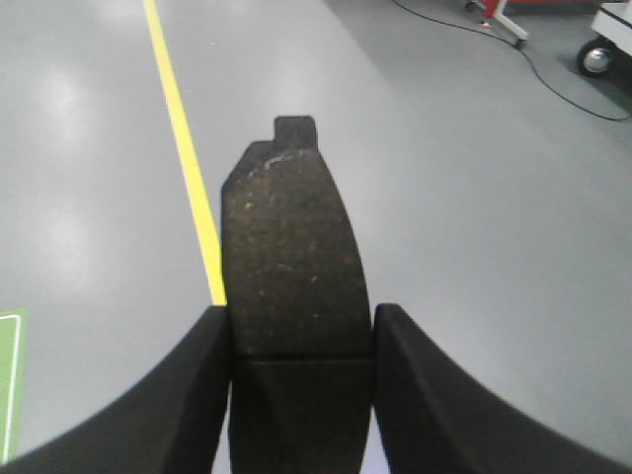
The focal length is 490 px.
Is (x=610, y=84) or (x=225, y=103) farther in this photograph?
(x=610, y=84)

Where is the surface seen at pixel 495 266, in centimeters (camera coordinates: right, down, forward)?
(59.3, 16.0, 151.3)

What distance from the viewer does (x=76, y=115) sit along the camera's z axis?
1.869 meters

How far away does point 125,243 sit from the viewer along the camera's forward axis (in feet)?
4.730

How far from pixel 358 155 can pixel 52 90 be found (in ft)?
4.126

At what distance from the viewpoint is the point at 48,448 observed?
6.6cm

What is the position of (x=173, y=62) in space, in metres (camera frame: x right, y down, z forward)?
(-0.601, -0.699, 2.245)

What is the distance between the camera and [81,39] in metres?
2.306

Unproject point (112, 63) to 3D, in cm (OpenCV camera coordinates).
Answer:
(-85.1, -67.0, 217.1)

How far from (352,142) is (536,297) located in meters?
0.879

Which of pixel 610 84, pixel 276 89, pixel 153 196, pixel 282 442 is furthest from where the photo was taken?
pixel 610 84

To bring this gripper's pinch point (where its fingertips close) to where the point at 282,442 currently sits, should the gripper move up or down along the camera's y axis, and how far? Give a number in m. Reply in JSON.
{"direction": "down", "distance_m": 0.024}

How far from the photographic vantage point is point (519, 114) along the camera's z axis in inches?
86.26

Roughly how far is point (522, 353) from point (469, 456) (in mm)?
1399

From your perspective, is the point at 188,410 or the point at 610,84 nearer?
the point at 188,410

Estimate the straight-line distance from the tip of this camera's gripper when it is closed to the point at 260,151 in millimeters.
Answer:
52

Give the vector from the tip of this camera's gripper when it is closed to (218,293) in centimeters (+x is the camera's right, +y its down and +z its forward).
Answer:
(-19.6, 15.2, 99.6)

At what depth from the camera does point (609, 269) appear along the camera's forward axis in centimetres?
153.6

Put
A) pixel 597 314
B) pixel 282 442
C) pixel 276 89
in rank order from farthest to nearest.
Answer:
1. pixel 276 89
2. pixel 597 314
3. pixel 282 442

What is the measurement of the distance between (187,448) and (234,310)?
4.3 cm

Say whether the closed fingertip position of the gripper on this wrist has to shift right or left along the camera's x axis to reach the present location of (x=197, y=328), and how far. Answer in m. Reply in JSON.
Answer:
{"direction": "left", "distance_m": 0.023}

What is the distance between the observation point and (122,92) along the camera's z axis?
201.7 cm

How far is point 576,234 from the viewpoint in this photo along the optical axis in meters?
1.642

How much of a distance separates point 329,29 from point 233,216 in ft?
9.091

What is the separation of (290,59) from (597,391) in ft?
6.063

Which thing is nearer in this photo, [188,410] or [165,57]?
[188,410]

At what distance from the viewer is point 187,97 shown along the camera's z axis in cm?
204.3
